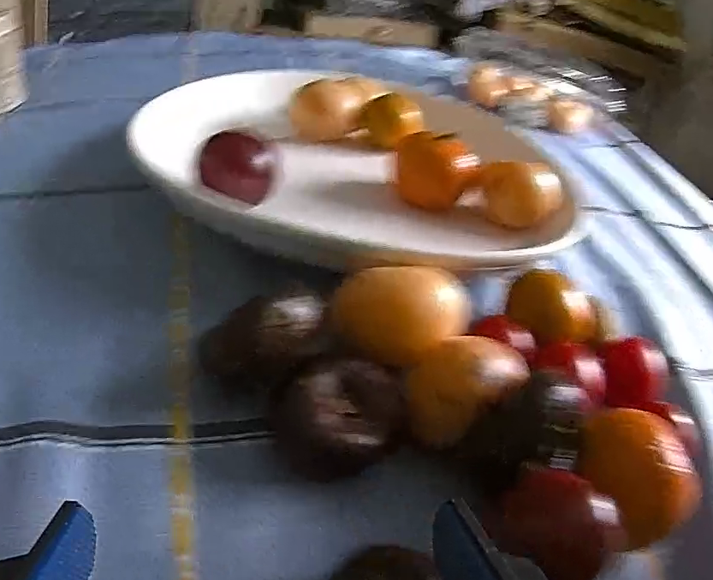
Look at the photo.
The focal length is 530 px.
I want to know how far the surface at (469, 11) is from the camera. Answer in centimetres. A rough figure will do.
It's about 122 centimetres away.
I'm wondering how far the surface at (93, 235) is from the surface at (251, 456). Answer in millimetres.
144 millimetres
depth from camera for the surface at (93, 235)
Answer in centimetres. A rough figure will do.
About 23 centimetres from the camera.
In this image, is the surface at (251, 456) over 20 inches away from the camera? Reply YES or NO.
NO
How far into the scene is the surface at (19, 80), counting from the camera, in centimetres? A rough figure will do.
The camera is 35 centimetres from the surface at (19, 80).
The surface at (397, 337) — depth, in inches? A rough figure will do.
It's 7 inches away.
